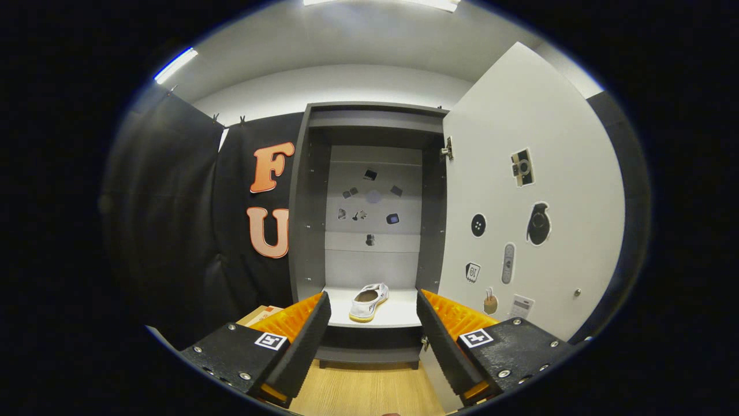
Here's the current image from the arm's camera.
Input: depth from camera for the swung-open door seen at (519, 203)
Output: About 0.17 m
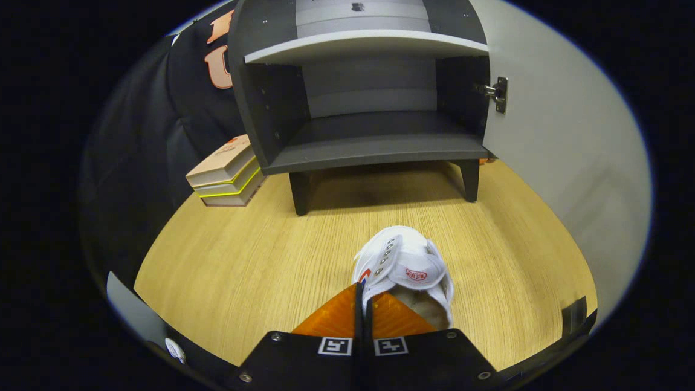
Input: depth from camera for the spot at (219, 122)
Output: About 0.69 m
